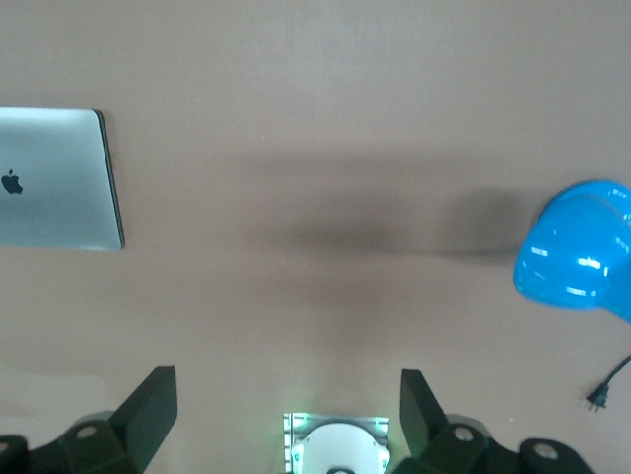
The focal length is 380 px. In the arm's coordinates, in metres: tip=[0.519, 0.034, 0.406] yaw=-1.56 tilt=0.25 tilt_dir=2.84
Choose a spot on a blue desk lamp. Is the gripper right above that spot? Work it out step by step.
Blue desk lamp: at (573, 264)
Spot straight below the gripper: (329, 181)
Error right in the image ≈ 0.219 m
Error up in the image ≈ -0.020 m
Image right, in the arm's axes = (cos(yaw), sin(yaw)) = (cos(-1.56), sin(-1.56)) = (0.011, -1.000)
Image up, in the arm's axes = (-sin(yaw), cos(yaw)) = (1.000, 0.011)
Move = error right × image right + error up × image up = 0.219 × (0.011, -1.000) + (-0.020) × (1.000, 0.011) = (-0.018, -0.219) m
New position = tip + move = (0.519, 0.034) + (-0.018, -0.219) = (0.501, -0.185) m
Distance to move = √((-0.018)² + (-0.219)²) = 0.220 m
Lined up (within 0.02 m)? 0.220 ≥ 0.02, so no
